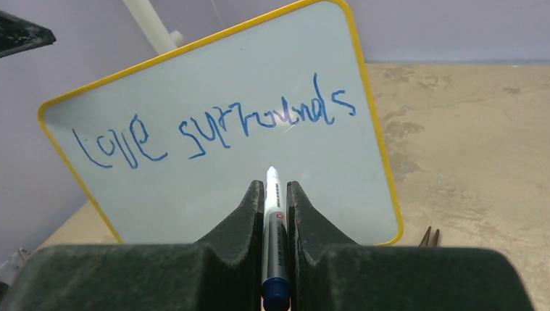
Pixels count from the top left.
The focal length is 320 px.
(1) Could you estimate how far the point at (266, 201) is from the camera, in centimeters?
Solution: The depth is 12.9 centimeters.
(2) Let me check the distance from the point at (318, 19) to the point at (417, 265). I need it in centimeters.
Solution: Best guess: 26.8 centimeters.
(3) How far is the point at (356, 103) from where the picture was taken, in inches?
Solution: The camera is 11.7 inches from the point at (356, 103).
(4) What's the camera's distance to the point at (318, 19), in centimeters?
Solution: Around 27.0 centimeters.
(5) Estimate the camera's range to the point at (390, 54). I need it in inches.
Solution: 27.2 inches, roughly.
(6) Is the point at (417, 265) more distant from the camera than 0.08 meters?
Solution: nope
